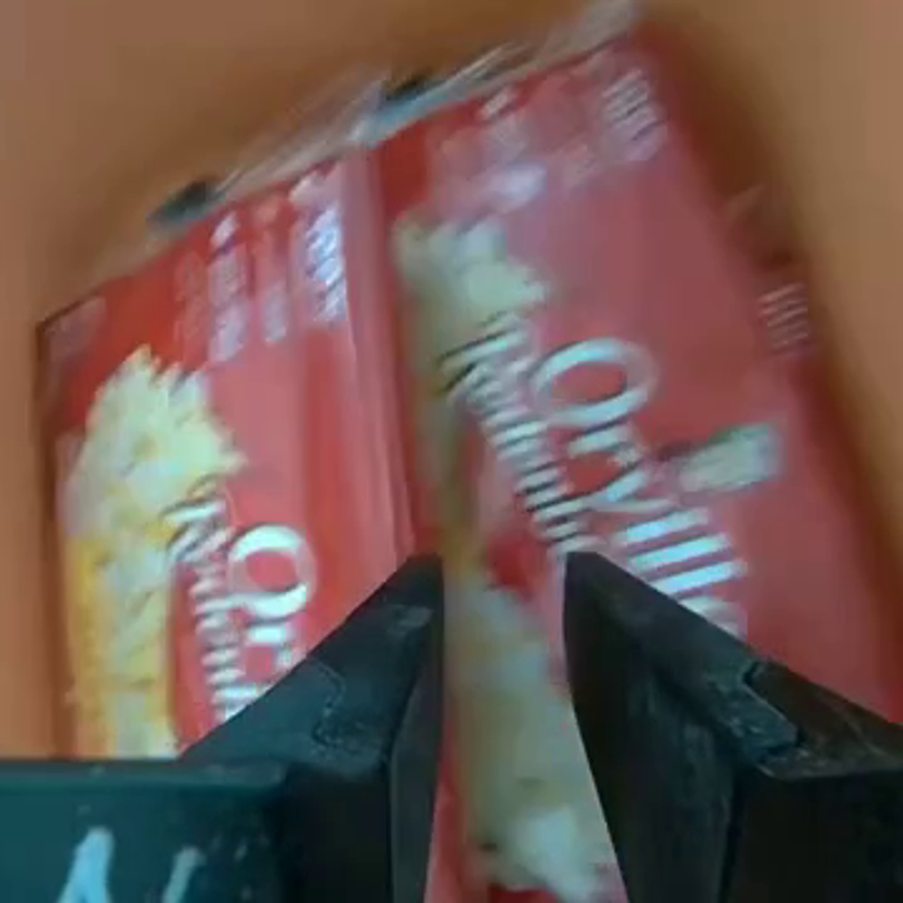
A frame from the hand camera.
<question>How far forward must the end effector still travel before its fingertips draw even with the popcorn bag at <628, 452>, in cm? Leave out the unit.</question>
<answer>2.3</answer>
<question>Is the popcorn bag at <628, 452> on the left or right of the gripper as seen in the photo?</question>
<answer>right</answer>
